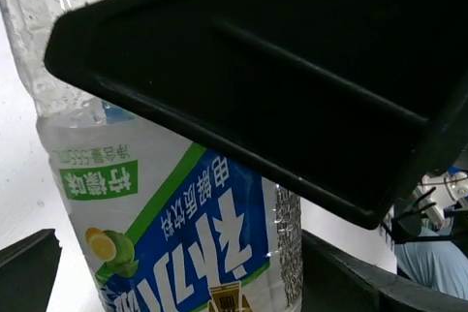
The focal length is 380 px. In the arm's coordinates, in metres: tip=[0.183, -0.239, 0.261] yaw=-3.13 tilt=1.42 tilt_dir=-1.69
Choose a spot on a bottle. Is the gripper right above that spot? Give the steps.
Bottle: pixel (189, 238)
Going straight down, the gripper lands at: (172, 236)
Error right in the image ≈ -0.025 m (as if seen from straight overhead; perspective puts the point's pixel right of the landing spot)
Error up in the image ≈ -0.019 m
Image right, in the arm's axes = (cos(yaw), sin(yaw)) = (cos(-3.13), sin(-3.13)) = (-1.000, -0.012)
Image up, in the arm's axes = (-sin(yaw), cos(yaw)) = (0.012, -1.000)
Move = error right * image right + error up * image up = -0.025 * (-1.000, -0.012) + (-0.019) * (0.012, -1.000) = (0.025, 0.019) m
Target = tip + move = (0.183, -0.239) + (0.025, 0.019) = (0.208, -0.220) m
Distance to move = sqrt(0.025^2 + 0.019^2) = 0.031 m
Lined up (within 0.02 m)? 0.031 >= 0.02, so no
